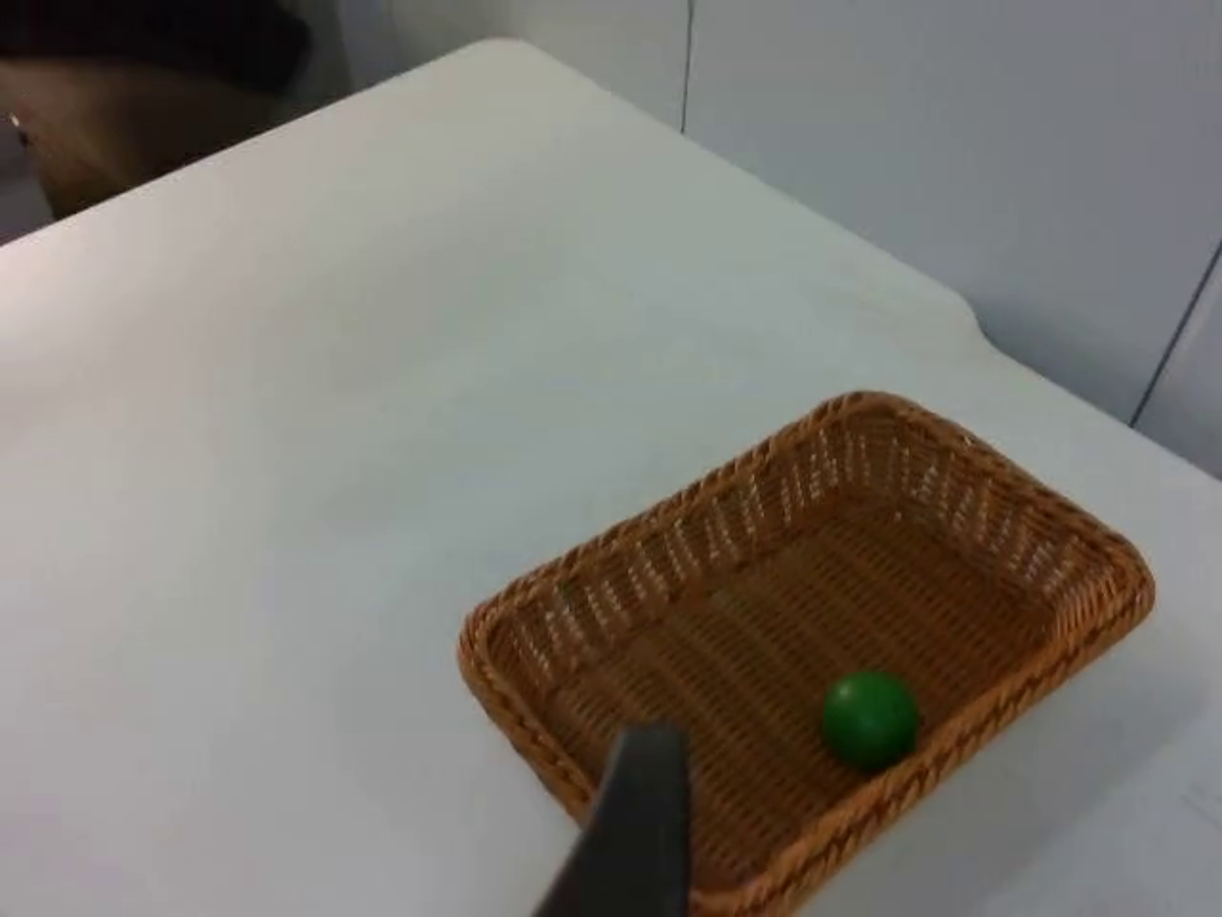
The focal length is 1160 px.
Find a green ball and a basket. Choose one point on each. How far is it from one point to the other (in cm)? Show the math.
Green ball: pixel (871, 721), depth ~ 52.8 cm
Basket: pixel (871, 539), depth ~ 65.3 cm
Difference in the image plane ~ 8.2 cm
Depth difference = 65.3 - 52.8 = 12.5 cm
Total distance = sqrt(difference in the image plane**2 + depth difference**2) = sqrt(8.2**2 + 12.5**2) = 14.9 cm
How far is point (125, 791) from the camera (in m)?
0.546
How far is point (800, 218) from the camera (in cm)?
87.8
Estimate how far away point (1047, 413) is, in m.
0.738
